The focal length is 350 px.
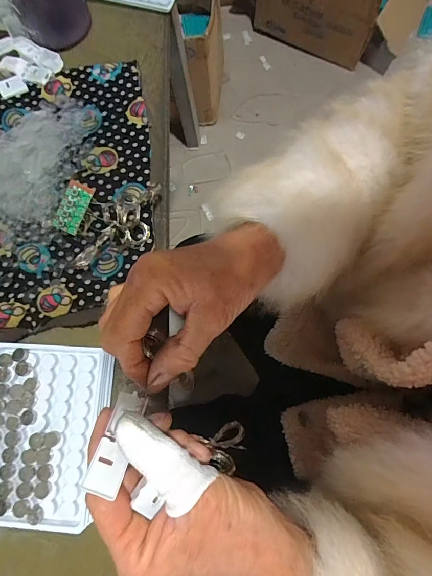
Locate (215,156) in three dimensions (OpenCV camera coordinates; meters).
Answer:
(-0.002, -0.434, 1.140)

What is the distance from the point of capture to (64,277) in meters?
0.32

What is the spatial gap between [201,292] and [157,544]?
0.438 ft

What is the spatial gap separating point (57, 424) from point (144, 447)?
0.387ft

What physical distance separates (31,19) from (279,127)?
0.92m

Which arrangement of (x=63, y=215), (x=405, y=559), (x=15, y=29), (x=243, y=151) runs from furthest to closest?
(x=243, y=151) → (x=15, y=29) → (x=63, y=215) → (x=405, y=559)

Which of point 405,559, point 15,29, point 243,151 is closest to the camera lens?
point 405,559

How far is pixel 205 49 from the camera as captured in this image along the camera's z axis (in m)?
0.94

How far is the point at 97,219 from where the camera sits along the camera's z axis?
32.8 cm

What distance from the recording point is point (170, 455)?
187 millimetres

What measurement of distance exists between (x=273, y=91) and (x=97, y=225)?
1.10 meters

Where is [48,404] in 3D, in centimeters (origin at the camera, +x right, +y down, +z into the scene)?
(-13.2, 9.1, 27.2)

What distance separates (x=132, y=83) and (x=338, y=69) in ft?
3.65

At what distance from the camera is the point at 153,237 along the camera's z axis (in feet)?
1.05

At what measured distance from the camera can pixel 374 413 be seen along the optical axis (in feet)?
0.83

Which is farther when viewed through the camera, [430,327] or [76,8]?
[76,8]

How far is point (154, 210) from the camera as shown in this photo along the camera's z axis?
12.96 inches

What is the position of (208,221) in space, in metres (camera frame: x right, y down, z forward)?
(-0.023, -0.209, 1.088)

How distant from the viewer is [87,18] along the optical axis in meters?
0.38

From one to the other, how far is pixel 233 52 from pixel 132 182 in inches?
45.68

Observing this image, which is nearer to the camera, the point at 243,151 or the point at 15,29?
the point at 15,29

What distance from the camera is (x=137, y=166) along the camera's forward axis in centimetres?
33.7

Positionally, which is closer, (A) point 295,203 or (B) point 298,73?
(A) point 295,203
